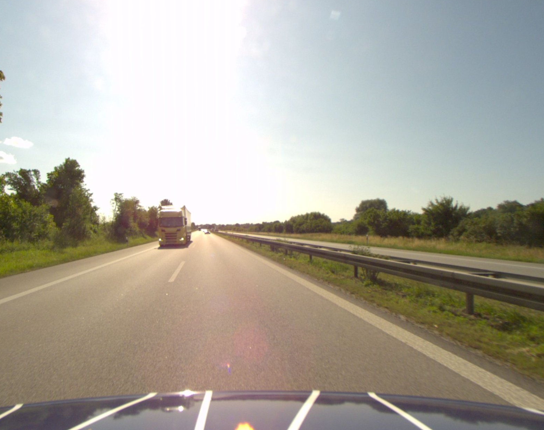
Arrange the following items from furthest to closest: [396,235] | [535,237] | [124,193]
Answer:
1. [396,235]
2. [124,193]
3. [535,237]

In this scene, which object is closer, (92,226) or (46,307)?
(46,307)

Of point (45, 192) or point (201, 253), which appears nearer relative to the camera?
point (201, 253)

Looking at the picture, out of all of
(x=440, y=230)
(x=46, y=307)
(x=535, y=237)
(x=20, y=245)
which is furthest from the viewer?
(x=440, y=230)

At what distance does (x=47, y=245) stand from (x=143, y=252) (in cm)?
672

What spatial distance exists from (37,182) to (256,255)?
73.1 feet

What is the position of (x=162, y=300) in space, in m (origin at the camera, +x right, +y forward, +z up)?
(-2.65, 7.03, -2.02)

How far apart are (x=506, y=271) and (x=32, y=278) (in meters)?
17.8

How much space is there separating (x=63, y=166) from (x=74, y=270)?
2826 cm

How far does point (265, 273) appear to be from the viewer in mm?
11159

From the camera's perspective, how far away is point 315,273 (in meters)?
10.9

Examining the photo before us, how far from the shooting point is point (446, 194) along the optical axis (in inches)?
1625

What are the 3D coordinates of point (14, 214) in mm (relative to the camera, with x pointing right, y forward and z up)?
(-16407, 17261, 83)

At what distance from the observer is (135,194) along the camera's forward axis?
64.1 m

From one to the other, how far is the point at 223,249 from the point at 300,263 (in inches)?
427

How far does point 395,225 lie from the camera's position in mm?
45810

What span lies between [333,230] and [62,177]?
5061cm

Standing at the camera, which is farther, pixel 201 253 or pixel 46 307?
pixel 201 253

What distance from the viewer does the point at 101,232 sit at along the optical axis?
32795 millimetres

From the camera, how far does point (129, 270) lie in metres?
12.3

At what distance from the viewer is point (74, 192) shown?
26648mm

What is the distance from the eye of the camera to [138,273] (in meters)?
11.5

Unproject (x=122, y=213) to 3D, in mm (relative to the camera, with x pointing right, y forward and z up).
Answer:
(-21254, 41134, 265)
